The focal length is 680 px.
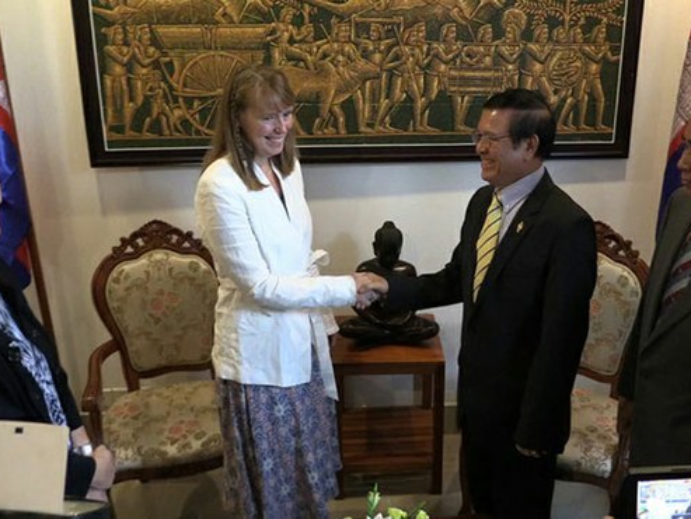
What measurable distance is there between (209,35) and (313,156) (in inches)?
22.8

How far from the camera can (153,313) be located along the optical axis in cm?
254

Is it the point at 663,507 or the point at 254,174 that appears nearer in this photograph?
the point at 663,507

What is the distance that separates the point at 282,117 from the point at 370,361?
982 millimetres

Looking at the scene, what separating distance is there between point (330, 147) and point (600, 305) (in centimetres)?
117

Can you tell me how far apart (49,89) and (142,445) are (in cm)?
139

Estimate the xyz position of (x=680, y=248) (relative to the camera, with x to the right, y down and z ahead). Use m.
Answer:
(0.78, -0.02, 1.55)

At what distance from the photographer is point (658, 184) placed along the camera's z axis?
2775mm

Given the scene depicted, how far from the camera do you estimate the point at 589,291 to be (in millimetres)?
1679

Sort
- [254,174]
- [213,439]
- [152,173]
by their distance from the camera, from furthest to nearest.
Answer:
[152,173], [213,439], [254,174]

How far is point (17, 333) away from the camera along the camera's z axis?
57.0 inches

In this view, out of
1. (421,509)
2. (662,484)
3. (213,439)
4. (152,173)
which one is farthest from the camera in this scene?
(152,173)

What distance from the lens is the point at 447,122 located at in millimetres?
2645

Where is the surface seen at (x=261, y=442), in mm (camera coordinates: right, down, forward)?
(-241, 526, 1979)

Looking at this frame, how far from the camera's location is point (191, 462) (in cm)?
225

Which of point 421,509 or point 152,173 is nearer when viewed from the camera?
point 421,509

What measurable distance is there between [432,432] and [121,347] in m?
1.20

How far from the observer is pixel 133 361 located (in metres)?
2.57

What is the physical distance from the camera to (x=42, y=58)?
2.61 metres

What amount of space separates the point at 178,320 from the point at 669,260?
1.71 m

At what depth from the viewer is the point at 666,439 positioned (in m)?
1.48

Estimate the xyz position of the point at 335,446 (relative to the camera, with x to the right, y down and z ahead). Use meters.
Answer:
(-0.03, 0.60, 2.20)
